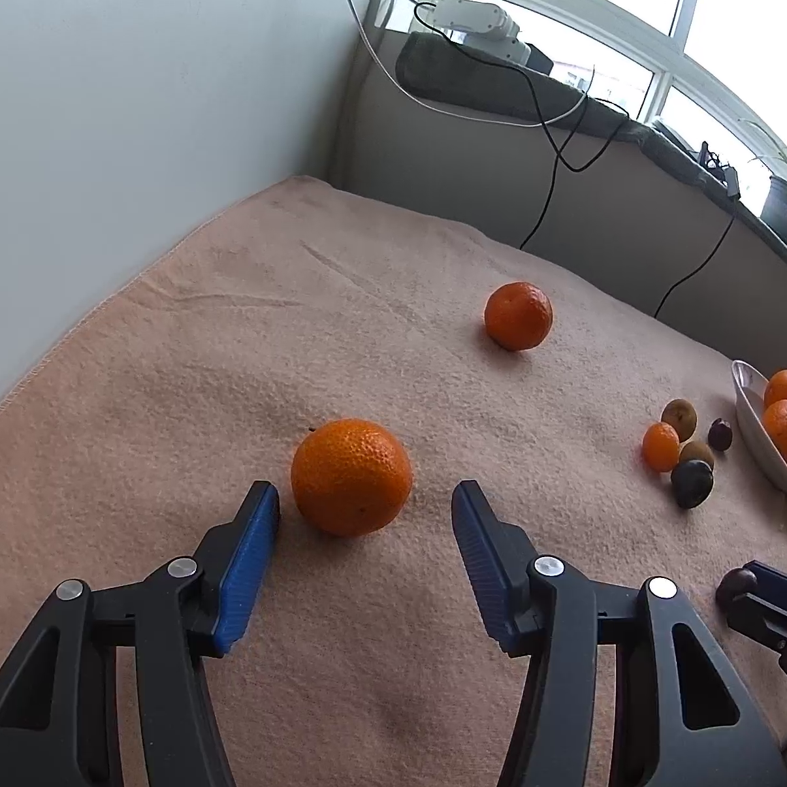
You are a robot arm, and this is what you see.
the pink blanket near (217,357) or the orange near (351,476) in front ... the orange
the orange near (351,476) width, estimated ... 37 millimeters
